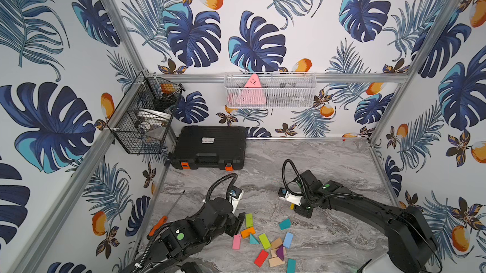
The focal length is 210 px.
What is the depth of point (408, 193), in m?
0.968
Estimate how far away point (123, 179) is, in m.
0.835
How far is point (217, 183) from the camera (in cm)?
48.9
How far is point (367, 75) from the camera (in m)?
0.959
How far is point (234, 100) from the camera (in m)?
0.926
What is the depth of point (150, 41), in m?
0.845
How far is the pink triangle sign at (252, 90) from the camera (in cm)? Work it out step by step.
Endpoints: (252, 76), (252, 104)
Real size ≈ 11.9 cm
Size in the image = 104 - 76 = 28 px
Distance = focal length × real size / size in the image = 210 × 11.9 / 28 = 89.2 cm
